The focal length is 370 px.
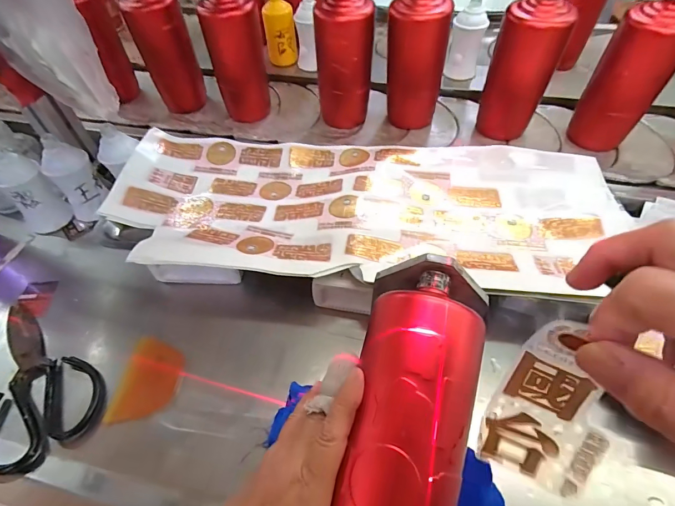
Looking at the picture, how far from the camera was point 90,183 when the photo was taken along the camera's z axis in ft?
1.73

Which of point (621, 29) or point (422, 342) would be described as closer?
point (422, 342)

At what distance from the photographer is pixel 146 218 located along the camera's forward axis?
450 millimetres

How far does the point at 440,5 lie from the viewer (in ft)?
1.55

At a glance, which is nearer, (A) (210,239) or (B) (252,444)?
(B) (252,444)

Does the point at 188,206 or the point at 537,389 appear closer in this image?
the point at 537,389

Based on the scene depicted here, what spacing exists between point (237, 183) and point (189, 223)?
0.286 ft

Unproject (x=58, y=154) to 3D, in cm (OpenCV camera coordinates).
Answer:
(-36.5, -12.9, 47.5)

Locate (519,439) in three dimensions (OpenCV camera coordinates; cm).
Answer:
(9.1, 9.4, 18.5)

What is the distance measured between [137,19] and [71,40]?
7.42 inches

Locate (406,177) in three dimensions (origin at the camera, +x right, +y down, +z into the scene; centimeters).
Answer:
(8.4, -9.3, 46.0)

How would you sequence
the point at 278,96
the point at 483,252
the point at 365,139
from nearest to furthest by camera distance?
the point at 483,252, the point at 365,139, the point at 278,96

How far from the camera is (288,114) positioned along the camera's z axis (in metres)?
0.63

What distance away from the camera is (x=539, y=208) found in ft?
1.43

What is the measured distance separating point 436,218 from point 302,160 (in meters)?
0.20

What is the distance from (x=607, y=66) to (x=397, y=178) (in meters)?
0.32

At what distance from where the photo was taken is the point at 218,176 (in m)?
0.49

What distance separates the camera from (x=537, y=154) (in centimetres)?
48.0

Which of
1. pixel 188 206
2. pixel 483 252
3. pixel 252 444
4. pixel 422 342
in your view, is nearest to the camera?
pixel 422 342

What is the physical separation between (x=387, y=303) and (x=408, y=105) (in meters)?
0.39

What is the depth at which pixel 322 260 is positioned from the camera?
14.86 inches

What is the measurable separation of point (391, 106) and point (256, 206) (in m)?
0.28

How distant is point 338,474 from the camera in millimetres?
227
